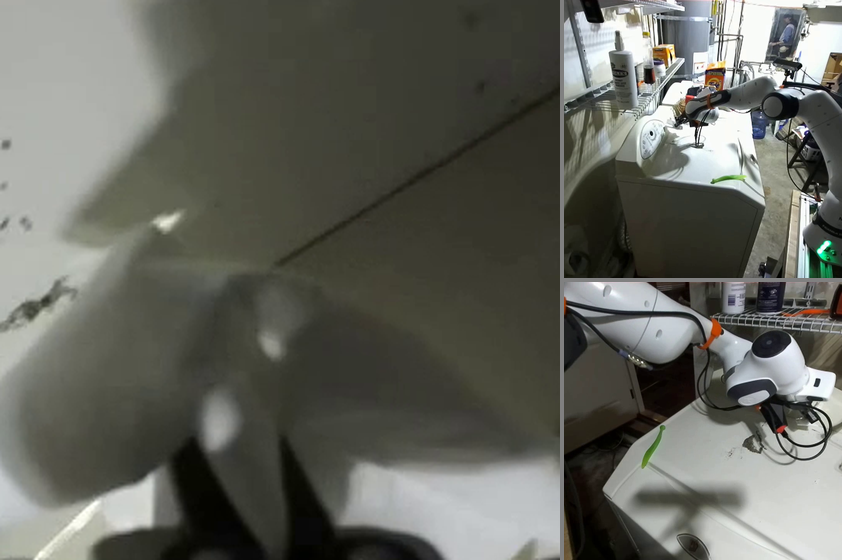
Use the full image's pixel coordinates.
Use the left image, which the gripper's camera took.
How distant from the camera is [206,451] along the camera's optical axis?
0.511 feet

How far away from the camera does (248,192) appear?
21.2 centimetres

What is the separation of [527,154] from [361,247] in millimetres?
31

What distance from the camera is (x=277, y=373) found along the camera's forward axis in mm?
156

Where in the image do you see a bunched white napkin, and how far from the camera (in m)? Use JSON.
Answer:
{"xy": [83, 412], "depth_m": 0.146}

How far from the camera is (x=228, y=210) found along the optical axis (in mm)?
215

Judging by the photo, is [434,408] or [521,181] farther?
[521,181]

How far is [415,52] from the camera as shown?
0.650 feet

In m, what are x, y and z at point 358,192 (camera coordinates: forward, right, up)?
(0.226, 0.013, 0.015)

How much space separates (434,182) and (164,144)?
5.5 centimetres

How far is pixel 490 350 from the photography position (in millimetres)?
224

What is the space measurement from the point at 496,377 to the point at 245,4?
0.084m

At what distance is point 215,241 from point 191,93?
41 millimetres

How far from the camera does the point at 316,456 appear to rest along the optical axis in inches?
6.24

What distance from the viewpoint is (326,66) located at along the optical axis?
7.59 inches

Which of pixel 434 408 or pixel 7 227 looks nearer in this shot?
pixel 434 408

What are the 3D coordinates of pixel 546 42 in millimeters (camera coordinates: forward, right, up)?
(209, 40, 37)
